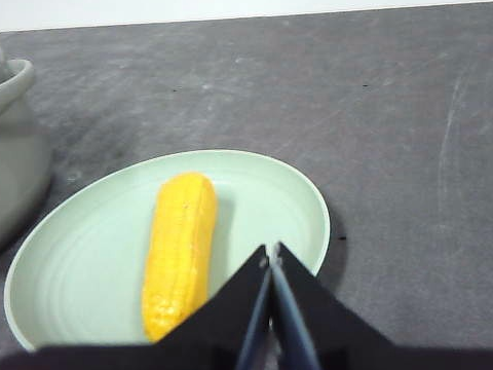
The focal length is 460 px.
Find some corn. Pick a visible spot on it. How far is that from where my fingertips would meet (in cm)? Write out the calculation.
Where the fingertips would meet: at (271, 255), depth ≈ 13.4 cm
Corn: at (176, 278), depth ≈ 25.0 cm
Ahead = object depth - fingertip depth = 25.0 - 13.4 = 11.6 cm
Right of the fingertips ≈ -5.2 cm
Down from the fingertips ≈ 3.5 cm
Distance = √(ahead² + right² + down²) = √(11.6² + (-5.2)² + 3.5²) = 13.2 cm
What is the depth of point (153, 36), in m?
0.764
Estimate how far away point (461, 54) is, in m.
0.545
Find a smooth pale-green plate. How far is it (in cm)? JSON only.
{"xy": [75, 274], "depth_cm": 30.6}
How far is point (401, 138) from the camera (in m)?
0.410
